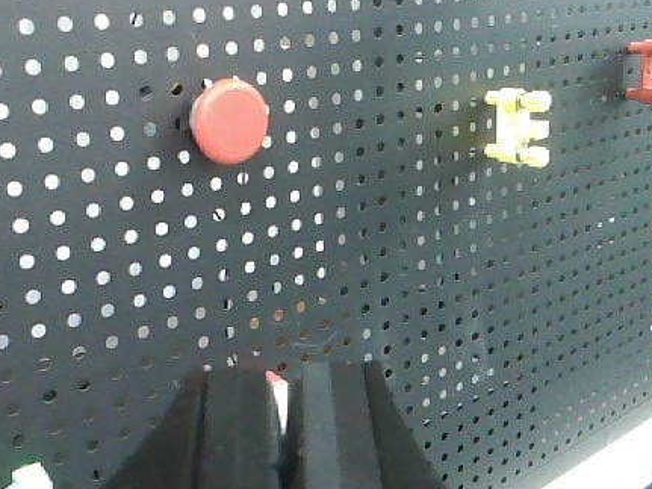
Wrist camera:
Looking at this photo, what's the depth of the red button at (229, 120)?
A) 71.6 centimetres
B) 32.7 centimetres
B)
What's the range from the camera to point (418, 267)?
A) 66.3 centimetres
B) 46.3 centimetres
B)
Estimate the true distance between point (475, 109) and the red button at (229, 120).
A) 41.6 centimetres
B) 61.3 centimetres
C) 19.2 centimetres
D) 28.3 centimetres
C)
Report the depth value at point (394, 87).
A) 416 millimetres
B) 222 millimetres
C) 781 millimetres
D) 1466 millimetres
A)
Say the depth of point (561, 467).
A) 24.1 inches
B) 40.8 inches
A)
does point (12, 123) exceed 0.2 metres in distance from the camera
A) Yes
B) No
A)
